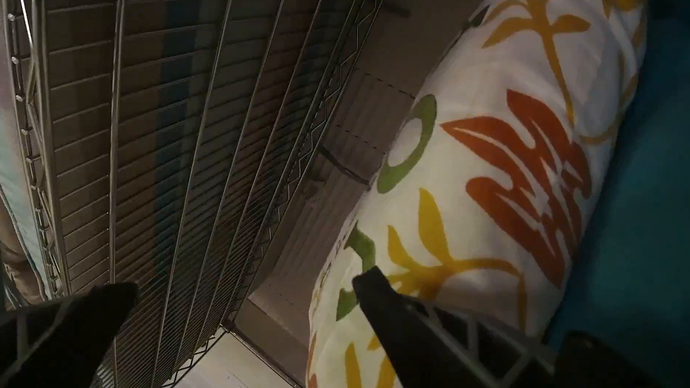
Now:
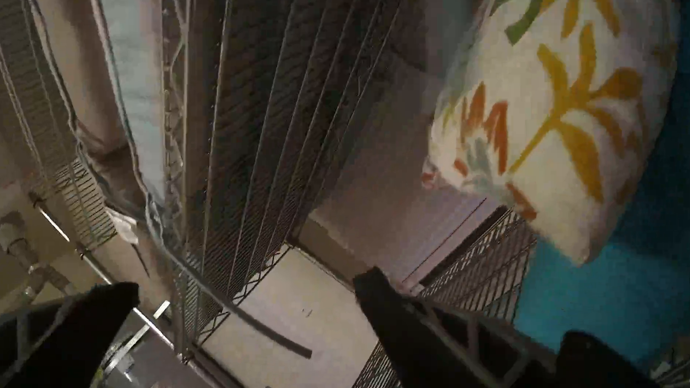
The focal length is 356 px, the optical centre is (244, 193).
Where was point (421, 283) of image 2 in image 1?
hidden
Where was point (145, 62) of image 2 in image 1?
[33, 226]
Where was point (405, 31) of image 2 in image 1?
[336, 140]
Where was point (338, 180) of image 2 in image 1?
[276, 266]
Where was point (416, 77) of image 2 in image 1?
[346, 183]
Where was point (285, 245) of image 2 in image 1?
[220, 328]
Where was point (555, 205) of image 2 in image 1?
out of view
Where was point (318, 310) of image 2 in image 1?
out of view
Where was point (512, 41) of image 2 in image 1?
[335, 311]
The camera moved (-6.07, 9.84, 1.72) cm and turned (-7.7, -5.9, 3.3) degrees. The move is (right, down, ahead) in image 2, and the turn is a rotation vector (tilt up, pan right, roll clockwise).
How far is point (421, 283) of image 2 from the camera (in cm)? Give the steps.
In image 1: hidden, so can't triangulate
Estimated depth ≈ 100.6 cm
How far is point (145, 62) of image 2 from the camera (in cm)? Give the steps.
In image 1: (33, 226)
Lens distortion: too large to triangulate
Estimated depth ≈ 27.0 cm
